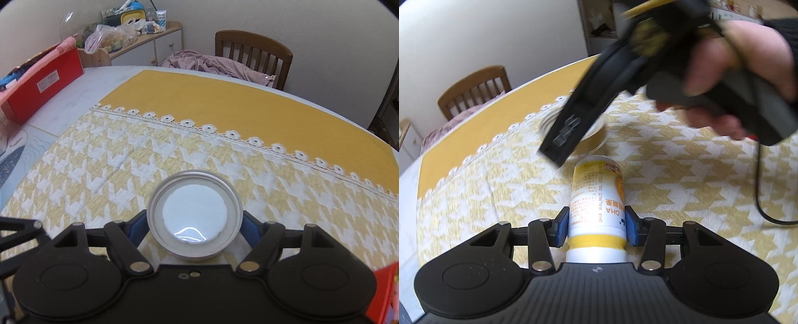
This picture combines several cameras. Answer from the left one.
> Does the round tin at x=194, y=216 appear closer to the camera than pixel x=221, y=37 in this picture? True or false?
true
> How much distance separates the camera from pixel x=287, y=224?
Close to 17.7cm.
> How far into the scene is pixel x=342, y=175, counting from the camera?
The depth is 21.2cm.
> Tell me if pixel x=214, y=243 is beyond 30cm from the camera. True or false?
false
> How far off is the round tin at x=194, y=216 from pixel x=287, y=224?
Close to 11.6cm.
